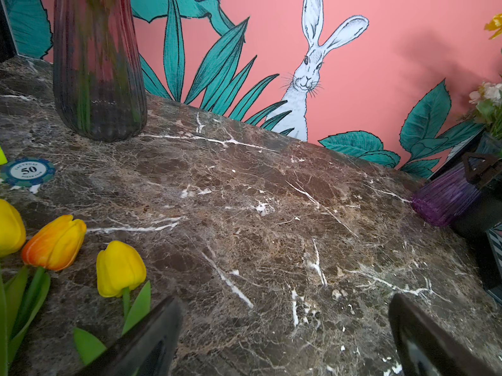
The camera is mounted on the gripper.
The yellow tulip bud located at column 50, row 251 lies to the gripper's left.
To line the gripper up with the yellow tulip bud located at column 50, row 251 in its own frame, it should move 190 mm left and 37 mm down.
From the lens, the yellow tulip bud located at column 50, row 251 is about 174 mm away.
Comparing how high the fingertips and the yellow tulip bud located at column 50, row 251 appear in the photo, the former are lower.
